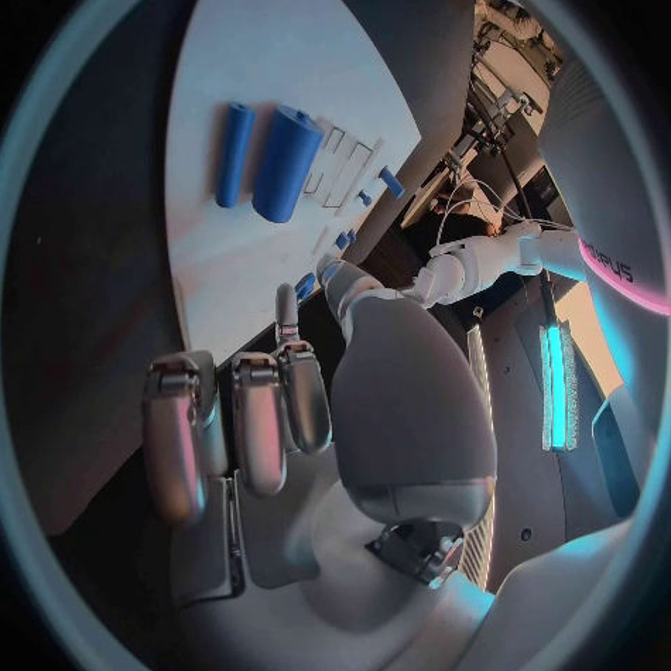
**Question:** How far off is point (495, 271) from whoever took this picture in millimeters? Reply in plain English.
**Answer:** The range from the camera to point (495, 271) is 341 mm.

**Question:** Does the thick blue cylinder @ (286, 164) sit beyond the 70 mm mark from the camera?
**Answer:** Yes.

**Question:** Which one's further back, point (390, 149) or point (240, 236)? Reply in plain English.
**Answer:** Seen from the camera, of point (390, 149) and point (240, 236) the further one is point (390, 149).

**Question:** Farther one, point (359, 163) or point (287, 262)? Reply in plain English.
**Answer:** Given point (359, 163) and point (287, 262), the farther one from the lens is point (287, 262).

